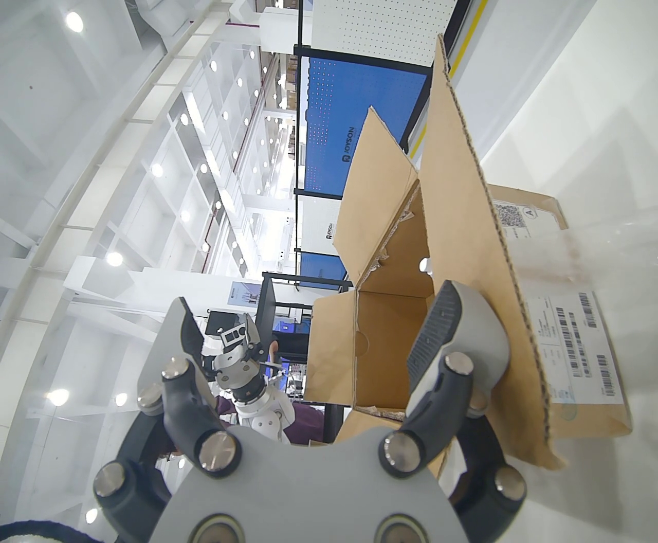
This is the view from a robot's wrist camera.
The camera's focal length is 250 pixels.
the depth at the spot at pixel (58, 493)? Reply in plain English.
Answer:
Relative to the camera, the spot at pixel (58, 493) sits at a depth of 2.850 meters.
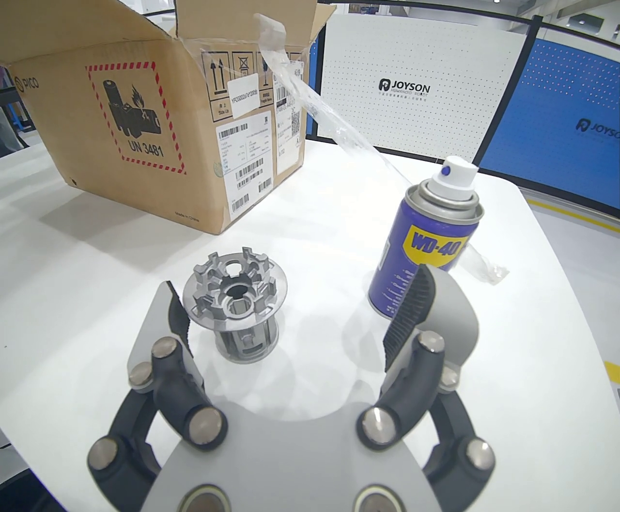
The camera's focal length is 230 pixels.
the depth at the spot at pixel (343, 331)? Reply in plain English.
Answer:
Relative to the camera, the spot at pixel (343, 331) sits at a depth of 0.173 meters.
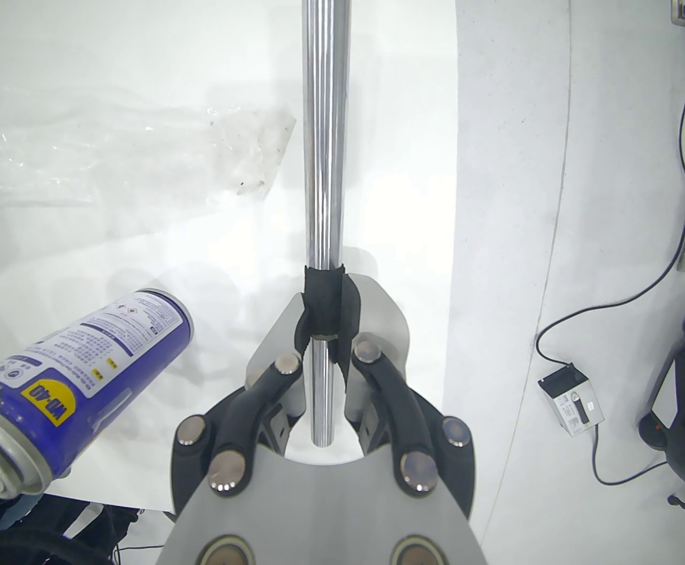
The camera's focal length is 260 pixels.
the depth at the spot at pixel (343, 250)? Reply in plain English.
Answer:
Relative to the camera, the spot at pixel (343, 250) sits at a depth of 0.133 meters.
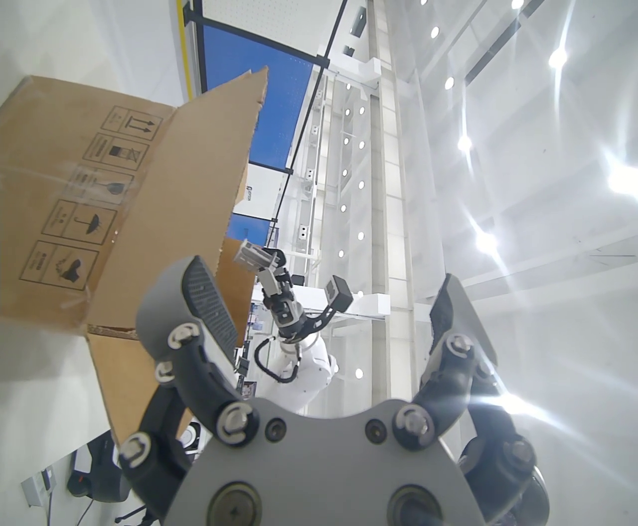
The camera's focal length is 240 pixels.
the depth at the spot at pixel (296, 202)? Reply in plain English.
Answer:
Relative to the camera, the spot at pixel (296, 202) sits at a depth of 7.120 meters.
